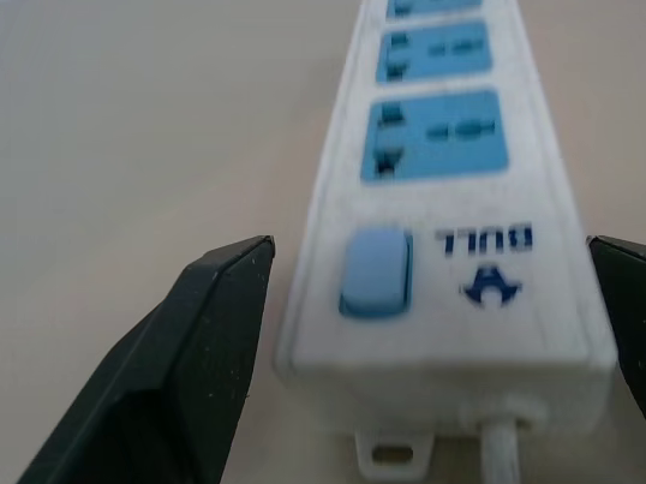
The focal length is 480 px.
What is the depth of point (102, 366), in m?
0.061
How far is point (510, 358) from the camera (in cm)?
7.0
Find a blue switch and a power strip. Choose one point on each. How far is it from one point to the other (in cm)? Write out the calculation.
Blue switch: at (377, 267), depth ~ 8.1 cm
Power strip: at (447, 312), depth ~ 7.6 cm
Difference across the image ~ 1.3 cm
Depth difference = 8.1 - 7.6 = 0.5 cm
Total distance = sqrt(difference across the image**2 + depth difference**2) = sqrt(1.3**2 + 0.5**2) = 1.4 cm
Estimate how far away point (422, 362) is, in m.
0.071
